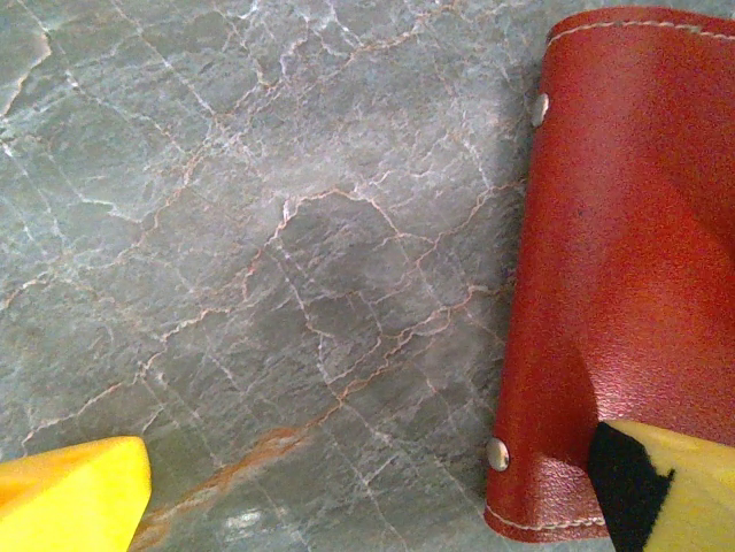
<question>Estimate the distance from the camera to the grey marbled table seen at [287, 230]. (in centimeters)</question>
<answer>9.7 cm</answer>
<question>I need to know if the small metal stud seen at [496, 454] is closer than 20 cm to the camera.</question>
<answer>Yep</answer>
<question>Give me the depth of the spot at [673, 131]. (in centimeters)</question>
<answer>8.6 cm</answer>
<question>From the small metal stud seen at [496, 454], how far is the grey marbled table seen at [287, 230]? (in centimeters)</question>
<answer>6.5 cm</answer>
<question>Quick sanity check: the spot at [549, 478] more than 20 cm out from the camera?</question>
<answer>Nope</answer>
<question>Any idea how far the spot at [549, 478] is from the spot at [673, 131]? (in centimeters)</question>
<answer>7.3 cm</answer>
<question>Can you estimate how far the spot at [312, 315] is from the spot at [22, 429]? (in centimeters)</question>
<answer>6.4 cm</answer>
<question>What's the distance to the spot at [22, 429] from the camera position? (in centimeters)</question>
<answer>9.2 cm</answer>
